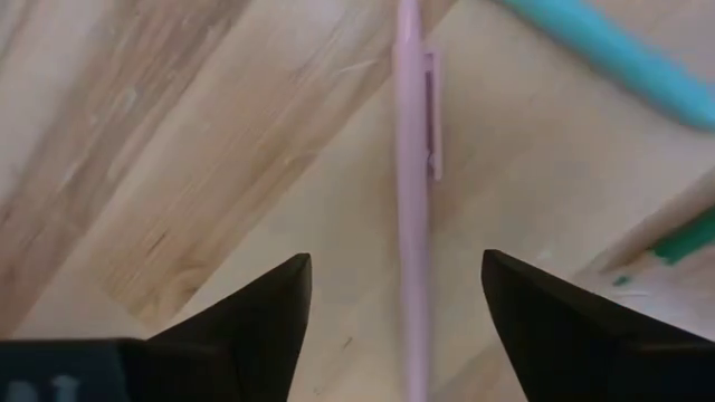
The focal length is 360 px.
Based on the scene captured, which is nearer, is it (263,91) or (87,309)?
(263,91)

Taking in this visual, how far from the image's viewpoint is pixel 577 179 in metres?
0.107

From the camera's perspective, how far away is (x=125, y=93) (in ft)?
0.371

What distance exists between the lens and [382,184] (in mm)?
114

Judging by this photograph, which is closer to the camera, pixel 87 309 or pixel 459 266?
pixel 459 266

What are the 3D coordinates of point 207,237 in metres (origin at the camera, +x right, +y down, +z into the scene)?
(-0.054, 0.011, 0.126)

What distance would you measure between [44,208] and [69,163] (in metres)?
0.022

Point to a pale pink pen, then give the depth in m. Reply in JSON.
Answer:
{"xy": [411, 166], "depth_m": 0.111}

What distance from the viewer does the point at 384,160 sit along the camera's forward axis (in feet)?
0.366

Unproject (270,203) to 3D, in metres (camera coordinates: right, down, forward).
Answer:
(-0.030, 0.000, 0.120)

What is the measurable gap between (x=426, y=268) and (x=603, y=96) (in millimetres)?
72

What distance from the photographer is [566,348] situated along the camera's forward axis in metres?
0.067

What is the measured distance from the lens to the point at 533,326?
78 millimetres

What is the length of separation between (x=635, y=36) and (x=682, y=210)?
0.053 metres

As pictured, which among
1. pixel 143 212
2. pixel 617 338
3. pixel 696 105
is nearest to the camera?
pixel 617 338

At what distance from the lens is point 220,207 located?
122mm

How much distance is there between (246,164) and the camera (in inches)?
4.58

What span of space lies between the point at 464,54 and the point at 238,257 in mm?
97
